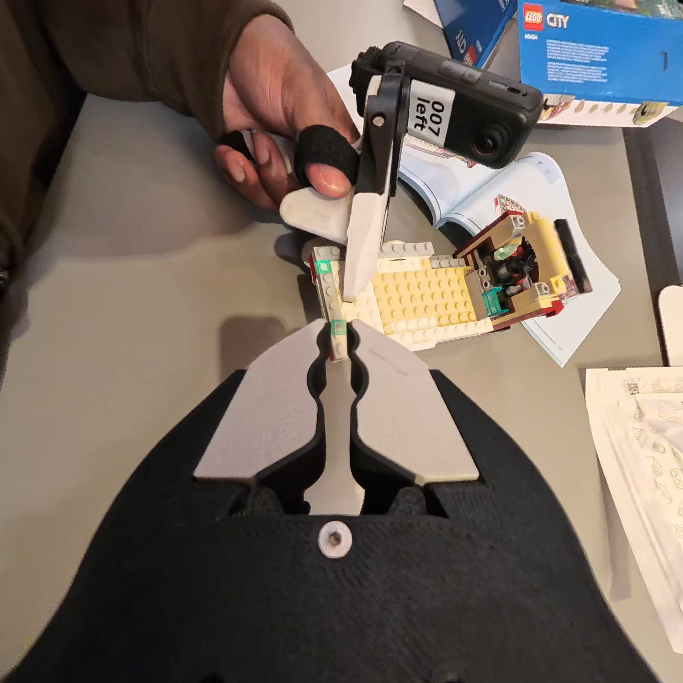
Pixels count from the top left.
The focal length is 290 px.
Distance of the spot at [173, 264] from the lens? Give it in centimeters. About 21.8 centimeters.
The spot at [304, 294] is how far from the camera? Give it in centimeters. About 23.4 centimeters.
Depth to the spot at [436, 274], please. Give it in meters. About 0.190 meters.
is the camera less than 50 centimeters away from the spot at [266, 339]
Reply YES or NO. YES.
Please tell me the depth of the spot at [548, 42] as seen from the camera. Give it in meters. About 0.260 meters.
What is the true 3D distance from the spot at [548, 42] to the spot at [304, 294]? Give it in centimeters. About 32.0 centimeters.
